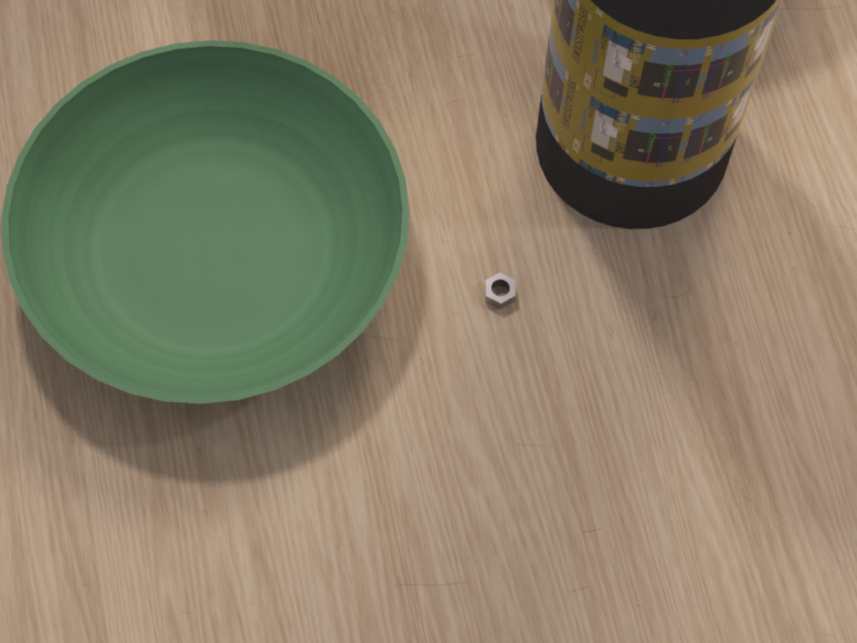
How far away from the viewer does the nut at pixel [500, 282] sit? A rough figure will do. approx. 0.81m
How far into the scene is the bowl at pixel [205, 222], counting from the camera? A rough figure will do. approx. 0.82m
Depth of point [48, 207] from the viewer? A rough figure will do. approx. 0.81m
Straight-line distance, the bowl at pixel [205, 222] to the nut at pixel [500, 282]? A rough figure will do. approx. 0.13m
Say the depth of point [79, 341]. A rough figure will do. approx. 0.78m
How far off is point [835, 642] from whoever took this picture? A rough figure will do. approx. 0.75m
